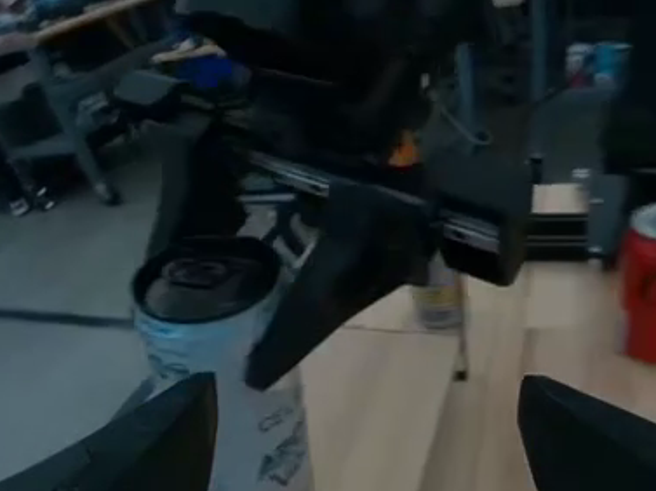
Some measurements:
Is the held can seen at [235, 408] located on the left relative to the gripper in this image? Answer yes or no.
yes
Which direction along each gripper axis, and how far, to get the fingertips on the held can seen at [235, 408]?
4.5 centimeters to the left; 4.8 centimeters down; 8.3 centimeters forward
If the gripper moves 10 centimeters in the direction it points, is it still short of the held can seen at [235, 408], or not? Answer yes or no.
no
